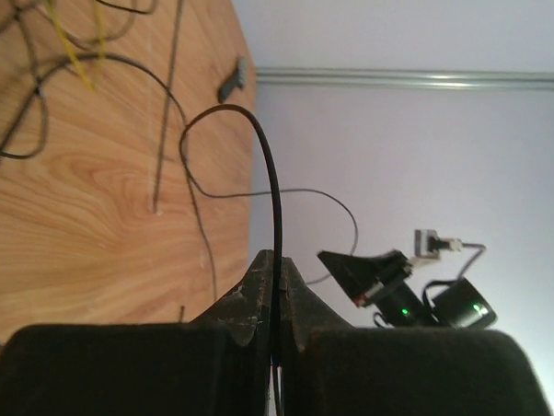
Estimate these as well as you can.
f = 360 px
1. the depth at the surface at column 1, row 90? Tell me briefly.
15.9 cm.
2. Am I right that the surface at column 340, row 245 is closer to the camera than the surface at column 371, row 262, or not? Reply YES or NO.
NO
3. Between the surface at column 261, row 207 and the surface at column 130, row 298, which is at greater depth? Tell me briefly.
Farther: the surface at column 261, row 207
